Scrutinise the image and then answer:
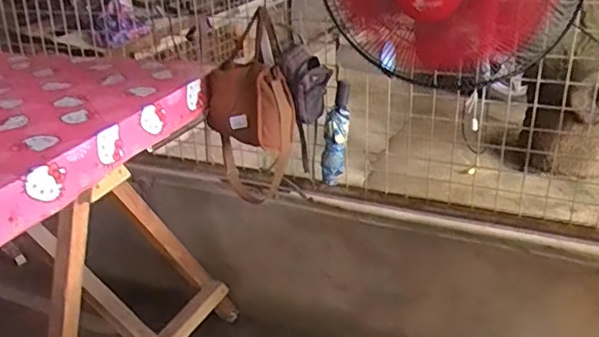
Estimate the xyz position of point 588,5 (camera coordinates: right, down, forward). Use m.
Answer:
(0.568, -0.321, 1.120)

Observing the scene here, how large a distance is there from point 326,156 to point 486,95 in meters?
0.411

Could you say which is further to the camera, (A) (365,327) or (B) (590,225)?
(A) (365,327)

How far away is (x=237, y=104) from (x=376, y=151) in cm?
39.2

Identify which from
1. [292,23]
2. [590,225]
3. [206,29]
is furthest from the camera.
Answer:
[206,29]

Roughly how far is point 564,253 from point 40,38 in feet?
6.176

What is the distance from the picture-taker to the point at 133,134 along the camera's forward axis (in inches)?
46.38

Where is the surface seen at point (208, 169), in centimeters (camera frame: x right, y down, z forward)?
(-28.2, 0.3, 174.4)

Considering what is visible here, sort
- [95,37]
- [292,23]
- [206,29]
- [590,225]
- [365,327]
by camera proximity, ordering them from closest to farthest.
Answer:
[590,225], [292,23], [365,327], [95,37], [206,29]

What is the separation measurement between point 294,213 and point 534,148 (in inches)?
25.91

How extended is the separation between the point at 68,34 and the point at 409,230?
139.8 cm

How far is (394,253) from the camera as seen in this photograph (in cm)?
154.2

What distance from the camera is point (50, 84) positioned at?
1529 millimetres

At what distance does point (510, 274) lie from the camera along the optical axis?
142.9cm

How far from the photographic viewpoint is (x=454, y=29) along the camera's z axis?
121.7 centimetres

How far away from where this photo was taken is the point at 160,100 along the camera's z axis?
1.323 meters

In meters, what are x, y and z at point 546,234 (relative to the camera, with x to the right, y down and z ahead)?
(0.596, 0.160, 1.367)

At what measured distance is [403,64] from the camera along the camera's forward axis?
1330 millimetres

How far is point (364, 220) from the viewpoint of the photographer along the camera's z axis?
1532mm

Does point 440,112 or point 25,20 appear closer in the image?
point 440,112

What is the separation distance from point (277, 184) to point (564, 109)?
0.740m

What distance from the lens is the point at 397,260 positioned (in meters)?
1.547

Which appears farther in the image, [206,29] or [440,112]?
[206,29]
